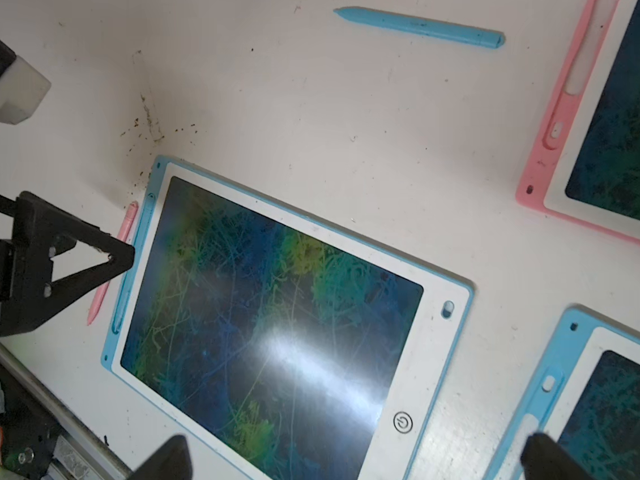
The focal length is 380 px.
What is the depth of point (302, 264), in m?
0.28
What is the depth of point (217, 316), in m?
0.31
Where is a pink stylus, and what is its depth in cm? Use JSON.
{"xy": [134, 208], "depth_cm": 34.4}
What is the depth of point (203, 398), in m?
0.31
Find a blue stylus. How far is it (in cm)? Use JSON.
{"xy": [421, 26], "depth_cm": 25.4}
